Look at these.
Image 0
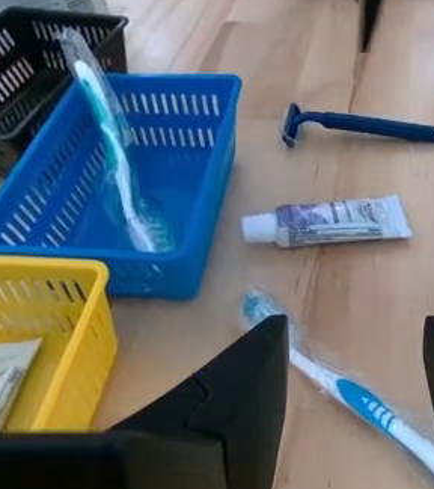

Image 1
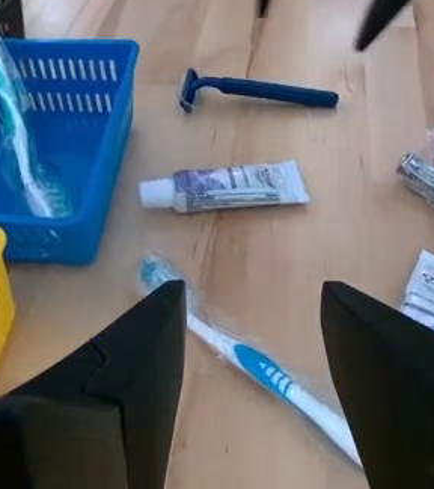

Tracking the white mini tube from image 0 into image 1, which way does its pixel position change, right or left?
left
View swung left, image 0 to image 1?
no
